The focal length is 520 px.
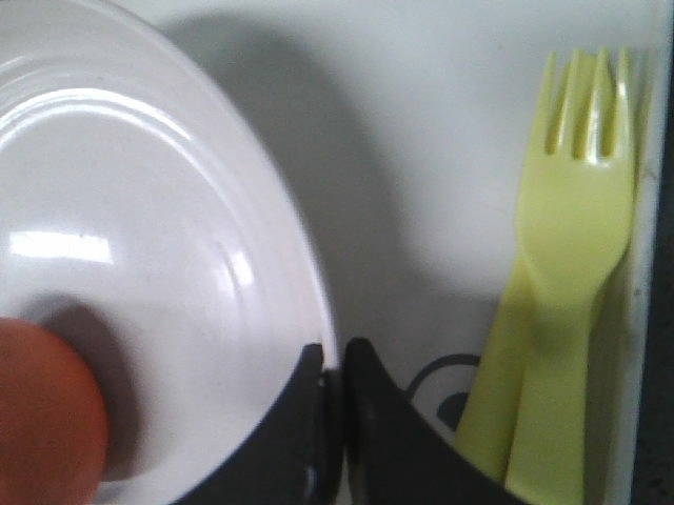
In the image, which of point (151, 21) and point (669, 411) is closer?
point (669, 411)

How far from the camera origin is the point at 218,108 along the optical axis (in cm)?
14.0

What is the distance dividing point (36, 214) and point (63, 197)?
0.013 metres

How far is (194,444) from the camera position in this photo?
15.8 cm

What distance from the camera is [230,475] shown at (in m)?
0.067

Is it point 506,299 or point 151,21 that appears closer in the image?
point 506,299

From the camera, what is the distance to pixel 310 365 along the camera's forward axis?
0.100 m

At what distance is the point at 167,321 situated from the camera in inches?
6.28

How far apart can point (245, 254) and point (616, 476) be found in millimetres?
104

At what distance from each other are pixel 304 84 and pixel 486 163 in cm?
6.6

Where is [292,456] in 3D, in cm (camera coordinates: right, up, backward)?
(-0.6, -3.0, -7.2)

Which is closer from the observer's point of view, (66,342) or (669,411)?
(669,411)

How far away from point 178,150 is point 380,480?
11.7 centimetres

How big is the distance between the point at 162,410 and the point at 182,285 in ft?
0.133

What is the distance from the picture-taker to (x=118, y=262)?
16.5 cm

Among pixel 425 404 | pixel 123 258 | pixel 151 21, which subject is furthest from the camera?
pixel 151 21

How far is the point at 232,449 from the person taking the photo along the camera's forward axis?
0.153m

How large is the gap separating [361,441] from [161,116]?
0.380 feet

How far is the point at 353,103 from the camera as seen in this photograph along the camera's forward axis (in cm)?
16.3

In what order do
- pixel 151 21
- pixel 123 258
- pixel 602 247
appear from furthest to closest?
pixel 151 21
pixel 123 258
pixel 602 247

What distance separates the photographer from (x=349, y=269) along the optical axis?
15.6 cm

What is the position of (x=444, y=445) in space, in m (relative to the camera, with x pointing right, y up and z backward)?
(0.016, -0.029, -0.074)

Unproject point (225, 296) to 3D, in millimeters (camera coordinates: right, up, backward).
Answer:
(-31, -16, -151)
